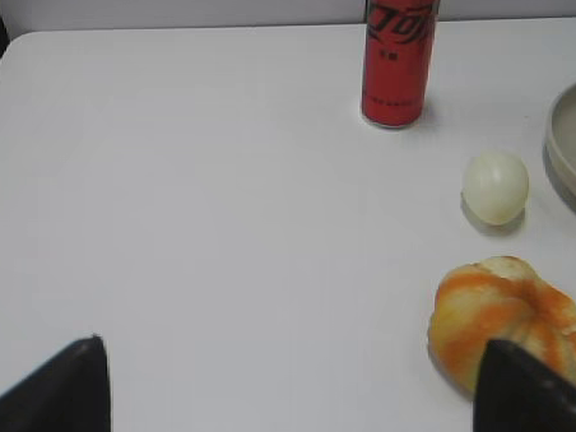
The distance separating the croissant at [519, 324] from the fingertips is 276 millimeters.
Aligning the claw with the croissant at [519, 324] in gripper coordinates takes 133 millimeters to the right and 109 millimeters down.
